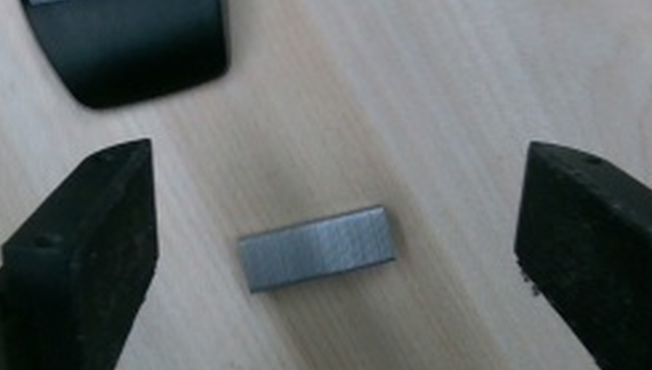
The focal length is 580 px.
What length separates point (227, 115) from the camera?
141 millimetres

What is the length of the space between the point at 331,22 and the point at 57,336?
10.1 cm

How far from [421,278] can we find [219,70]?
69mm

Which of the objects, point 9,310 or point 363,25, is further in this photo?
point 363,25

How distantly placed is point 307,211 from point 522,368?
0.063 metres

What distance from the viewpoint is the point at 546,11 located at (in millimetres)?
144

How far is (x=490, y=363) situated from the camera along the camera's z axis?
0.142 metres

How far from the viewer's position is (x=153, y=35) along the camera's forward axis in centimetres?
12.9

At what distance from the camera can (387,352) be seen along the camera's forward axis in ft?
0.465

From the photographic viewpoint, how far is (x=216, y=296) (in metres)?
0.141

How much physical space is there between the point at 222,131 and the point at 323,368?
6.2 cm

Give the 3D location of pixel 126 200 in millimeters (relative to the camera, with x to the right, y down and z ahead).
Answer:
(-29, 2, 84)

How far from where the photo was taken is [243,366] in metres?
0.141

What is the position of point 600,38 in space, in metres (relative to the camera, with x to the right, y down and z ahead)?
(0.067, -0.036, 0.144)

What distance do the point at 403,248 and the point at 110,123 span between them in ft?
0.257

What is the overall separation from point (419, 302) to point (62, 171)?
0.305 feet

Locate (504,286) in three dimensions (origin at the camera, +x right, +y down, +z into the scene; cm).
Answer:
(4.2, 2.4, 14.3)

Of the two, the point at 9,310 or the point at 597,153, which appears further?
the point at 597,153

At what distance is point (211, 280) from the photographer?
5.54 inches

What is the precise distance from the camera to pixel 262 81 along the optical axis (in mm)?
142
